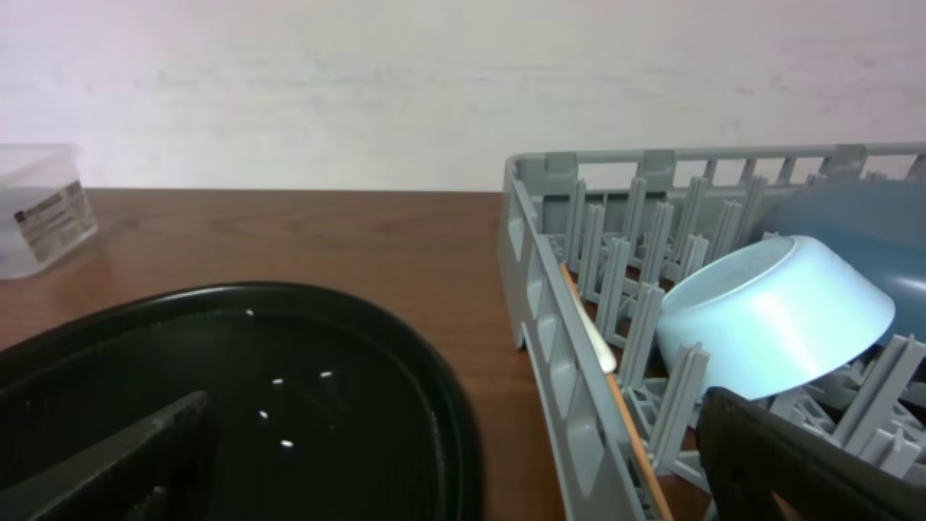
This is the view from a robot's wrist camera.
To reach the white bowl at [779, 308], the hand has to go right.
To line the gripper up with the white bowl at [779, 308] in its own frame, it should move 15.3 centimeters to the right and 4.4 centimeters down.
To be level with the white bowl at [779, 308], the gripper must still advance 12.3 centimeters.
